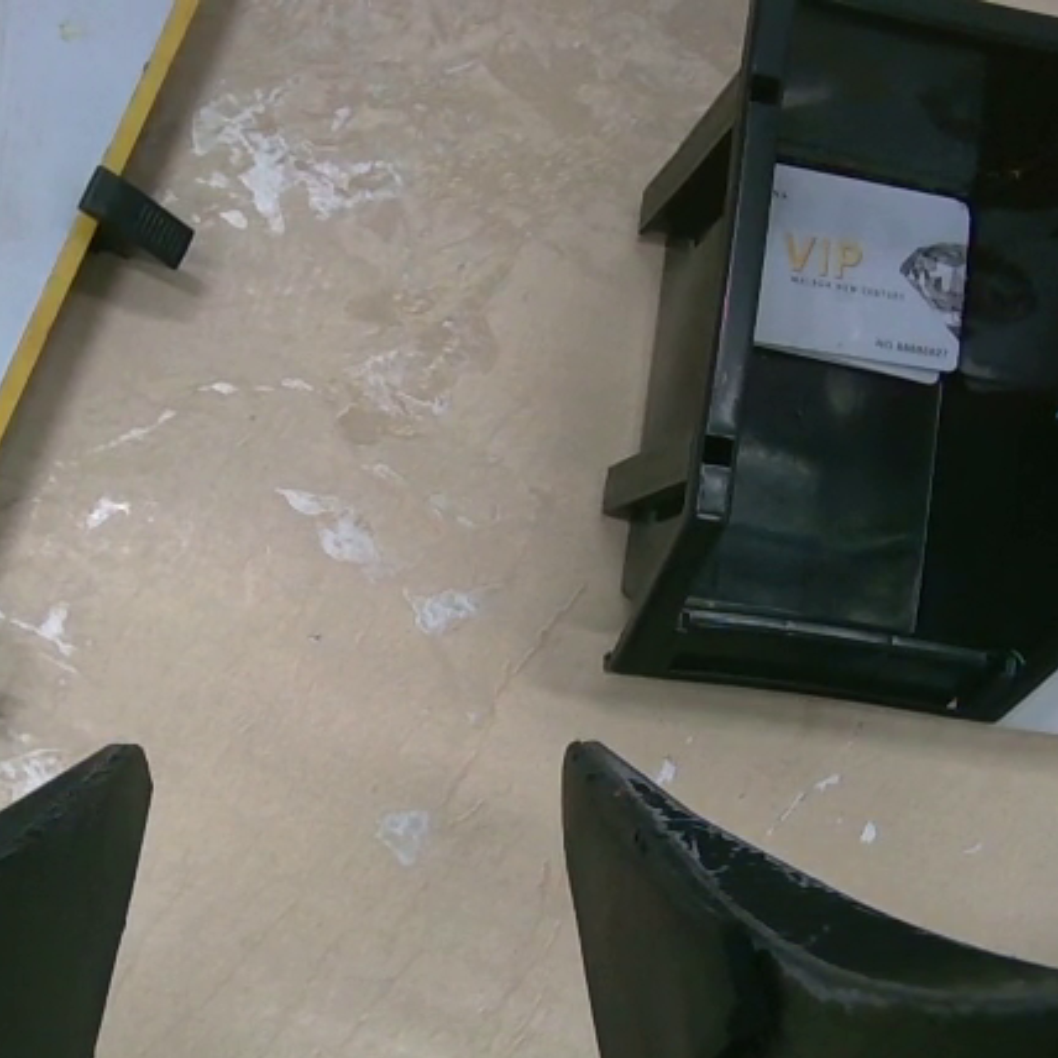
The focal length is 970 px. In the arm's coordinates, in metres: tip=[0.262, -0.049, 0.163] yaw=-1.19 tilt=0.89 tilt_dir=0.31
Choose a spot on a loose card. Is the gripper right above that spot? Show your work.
Loose card: pixel (856, 270)
Where the gripper would land: (333, 711)
Error right in the image ≈ 0.166 m
Error up in the image ≈ 0.140 m
Image right, in the arm's axes = (cos(yaw), sin(yaw)) = (cos(-1.19), sin(-1.19)) = (0.372, -0.928)
Image up, in the arm's axes = (-sin(yaw), cos(yaw)) = (0.928, 0.372)
Move = error right × image right + error up × image up = 0.166 × (0.372, -0.928) + 0.140 × (0.928, 0.372) = (0.192, -0.102) m
New position = tip + move = (0.262, -0.049) + (0.192, -0.102) = (0.454, -0.151) m
Distance to move = √(0.192² + (-0.102)²) = 0.217 m
Lined up (within 0.02 m)? 0.217 ≥ 0.02, so no
